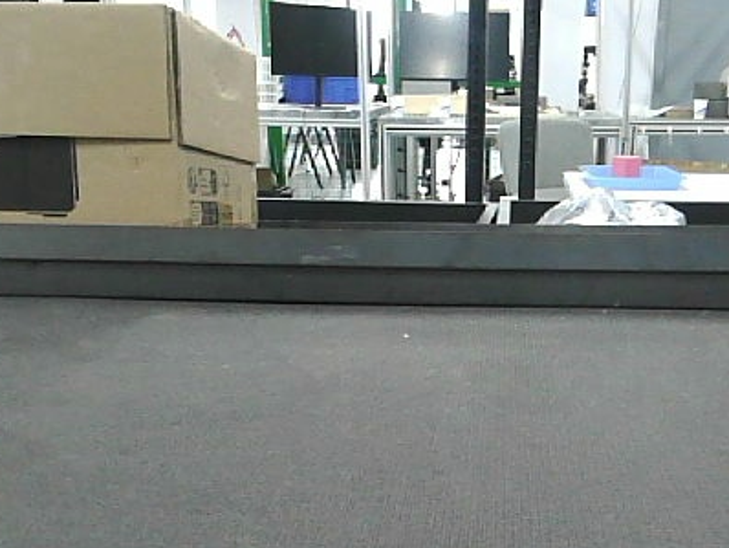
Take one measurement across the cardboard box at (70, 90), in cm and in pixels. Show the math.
Actual span ≈ 21.2 cm
Edges: (69, 223), (72, 7)
Apparent span = √((72 - 69)² + (223 - 7)²) = 216 px
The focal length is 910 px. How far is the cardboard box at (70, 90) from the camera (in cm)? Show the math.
Distance from the camera = focal length · actual span / apparent span = 910 · 21.2 / 216 = 89.3 cm
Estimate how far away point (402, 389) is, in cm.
69.1
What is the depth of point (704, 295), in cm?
94.6
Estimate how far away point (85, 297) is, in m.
0.98
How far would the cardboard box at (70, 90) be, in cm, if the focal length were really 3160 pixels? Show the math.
Distance from the camera = focal length · actual span / apparent span = 3160 · 21.2 / 216 = 310.1 cm
